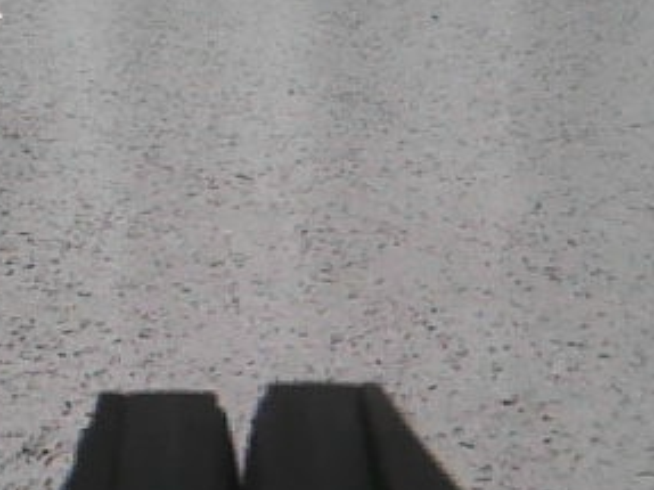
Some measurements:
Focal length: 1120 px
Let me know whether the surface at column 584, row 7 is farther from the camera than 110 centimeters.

Nope.

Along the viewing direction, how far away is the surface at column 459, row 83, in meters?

0.424 meters.

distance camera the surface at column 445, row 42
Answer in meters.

0.463 meters.

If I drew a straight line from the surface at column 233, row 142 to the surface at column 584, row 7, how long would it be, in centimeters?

19.8 centimeters.

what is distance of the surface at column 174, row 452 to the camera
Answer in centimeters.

9.6 centimeters.

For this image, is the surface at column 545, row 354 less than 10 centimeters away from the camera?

Nope.

